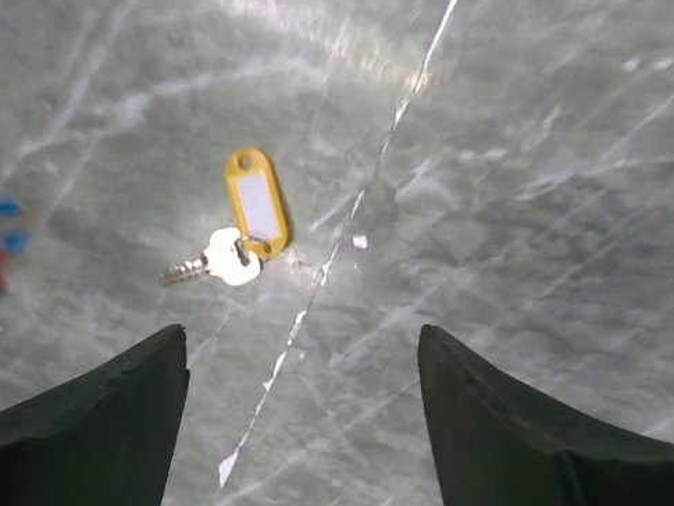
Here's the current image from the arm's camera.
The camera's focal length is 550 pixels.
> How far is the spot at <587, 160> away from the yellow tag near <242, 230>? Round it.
14 centimetres
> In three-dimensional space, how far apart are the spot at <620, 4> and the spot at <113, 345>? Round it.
27 centimetres
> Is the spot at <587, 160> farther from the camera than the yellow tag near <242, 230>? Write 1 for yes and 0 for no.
0
